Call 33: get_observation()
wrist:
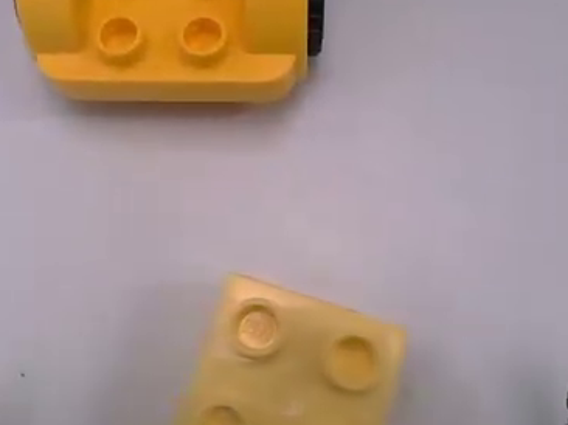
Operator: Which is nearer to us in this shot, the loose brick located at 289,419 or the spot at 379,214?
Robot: The loose brick located at 289,419.
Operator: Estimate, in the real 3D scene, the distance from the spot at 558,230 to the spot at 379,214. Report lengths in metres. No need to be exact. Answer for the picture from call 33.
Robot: Around 0.04 m.
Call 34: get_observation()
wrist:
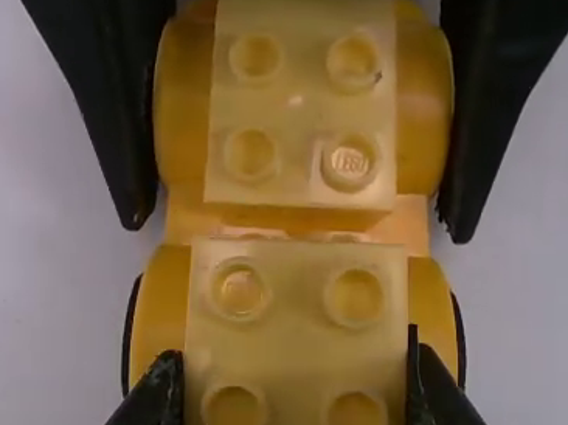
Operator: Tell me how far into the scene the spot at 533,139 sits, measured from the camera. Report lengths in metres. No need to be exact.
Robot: Around 0.14 m.
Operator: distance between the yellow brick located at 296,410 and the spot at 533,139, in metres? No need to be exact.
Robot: Around 0.10 m.
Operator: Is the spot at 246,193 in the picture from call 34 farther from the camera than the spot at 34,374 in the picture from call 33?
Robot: Nope.
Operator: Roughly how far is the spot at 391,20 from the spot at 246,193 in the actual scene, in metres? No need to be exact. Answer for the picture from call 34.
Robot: Around 0.04 m.
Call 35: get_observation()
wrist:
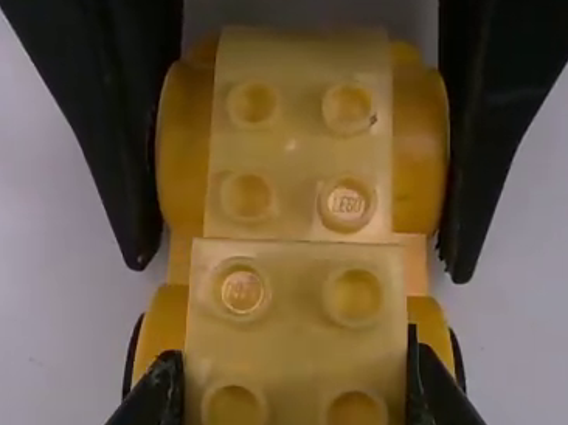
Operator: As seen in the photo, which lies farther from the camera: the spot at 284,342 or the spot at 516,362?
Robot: The spot at 516,362.
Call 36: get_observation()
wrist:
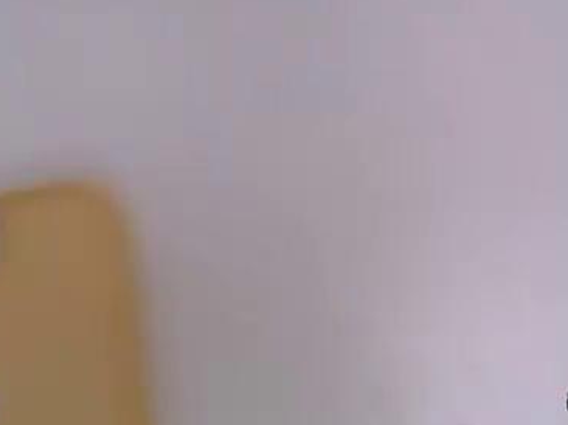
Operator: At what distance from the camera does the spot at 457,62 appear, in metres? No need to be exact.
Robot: Around 0.33 m.
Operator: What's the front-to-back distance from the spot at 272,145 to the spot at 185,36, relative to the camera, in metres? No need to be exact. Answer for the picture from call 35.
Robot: Around 0.05 m.
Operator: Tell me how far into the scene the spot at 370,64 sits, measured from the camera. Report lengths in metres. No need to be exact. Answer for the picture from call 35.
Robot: Around 0.10 m.
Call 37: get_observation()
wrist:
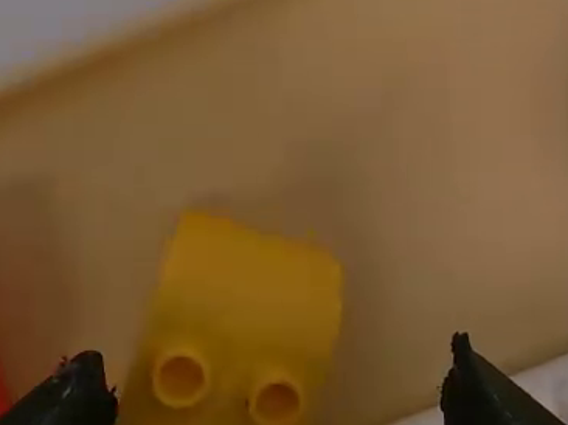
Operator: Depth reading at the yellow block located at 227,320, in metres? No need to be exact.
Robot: Around 0.10 m.
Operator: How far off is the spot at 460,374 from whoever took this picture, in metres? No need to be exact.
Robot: Around 0.09 m.
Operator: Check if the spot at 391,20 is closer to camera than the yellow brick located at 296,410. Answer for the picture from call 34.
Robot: Nope.
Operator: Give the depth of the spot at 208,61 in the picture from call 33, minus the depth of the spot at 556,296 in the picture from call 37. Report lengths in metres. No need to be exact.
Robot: -0.02 m.
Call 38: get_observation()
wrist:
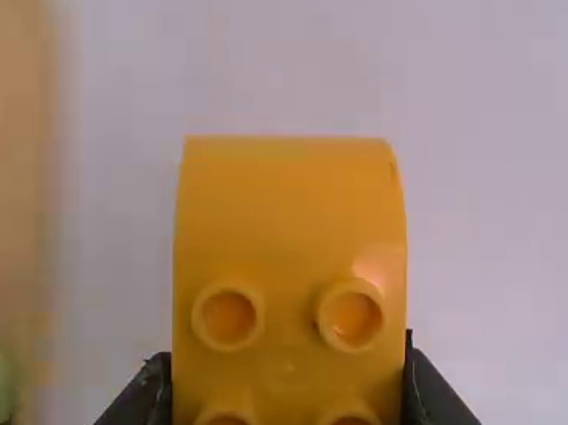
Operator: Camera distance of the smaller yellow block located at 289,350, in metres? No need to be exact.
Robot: Around 0.08 m.
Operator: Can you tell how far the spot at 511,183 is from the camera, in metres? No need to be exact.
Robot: Around 0.26 m.
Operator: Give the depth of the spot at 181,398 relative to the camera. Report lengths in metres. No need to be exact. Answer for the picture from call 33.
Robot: Around 0.12 m.
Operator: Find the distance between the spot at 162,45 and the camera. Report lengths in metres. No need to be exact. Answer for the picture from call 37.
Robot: Around 0.12 m.
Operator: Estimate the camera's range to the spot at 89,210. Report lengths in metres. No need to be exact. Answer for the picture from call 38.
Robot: Around 0.25 m.
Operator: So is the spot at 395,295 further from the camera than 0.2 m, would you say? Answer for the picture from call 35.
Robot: Nope.
